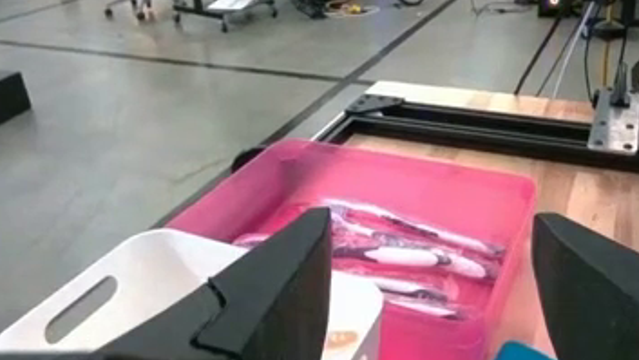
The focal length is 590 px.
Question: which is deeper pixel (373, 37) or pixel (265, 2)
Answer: pixel (265, 2)

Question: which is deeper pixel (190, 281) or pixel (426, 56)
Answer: pixel (426, 56)

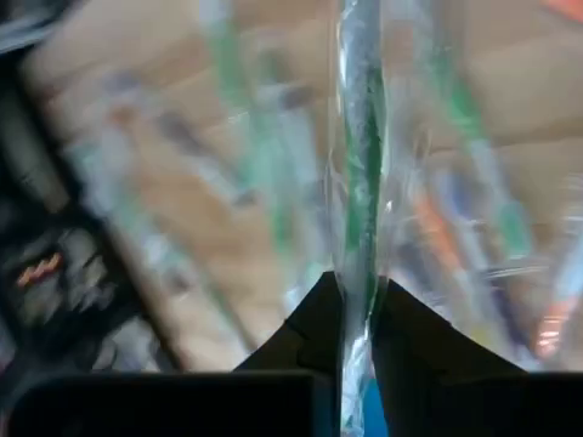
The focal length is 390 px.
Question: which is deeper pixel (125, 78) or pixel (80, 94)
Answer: pixel (80, 94)

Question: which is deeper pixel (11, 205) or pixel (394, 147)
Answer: pixel (11, 205)

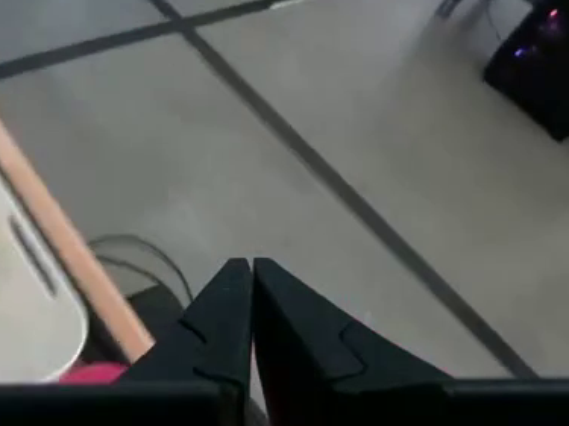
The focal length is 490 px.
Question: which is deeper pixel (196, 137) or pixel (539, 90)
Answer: pixel (539, 90)

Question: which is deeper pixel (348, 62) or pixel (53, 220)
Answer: pixel (348, 62)

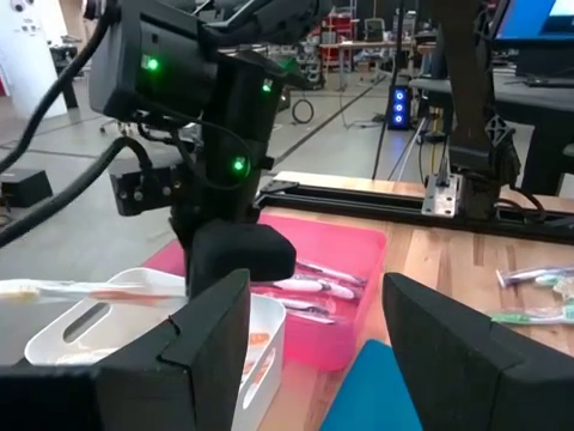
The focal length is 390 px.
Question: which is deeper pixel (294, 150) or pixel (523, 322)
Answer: pixel (294, 150)

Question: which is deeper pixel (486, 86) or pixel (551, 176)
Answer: pixel (551, 176)

